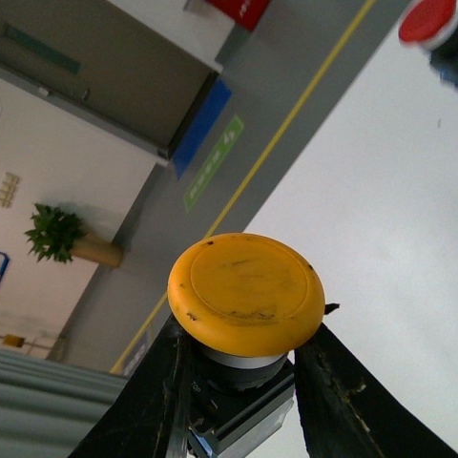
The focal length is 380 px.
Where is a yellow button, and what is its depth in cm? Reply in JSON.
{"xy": [246, 291], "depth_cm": 8.3}
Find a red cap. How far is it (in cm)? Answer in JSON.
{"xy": [428, 19], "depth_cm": 24.5}
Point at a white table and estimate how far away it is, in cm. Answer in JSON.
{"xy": [399, 239], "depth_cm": 29.6}
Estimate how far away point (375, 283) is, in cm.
30.1
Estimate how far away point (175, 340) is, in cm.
7.9
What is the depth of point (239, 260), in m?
0.089
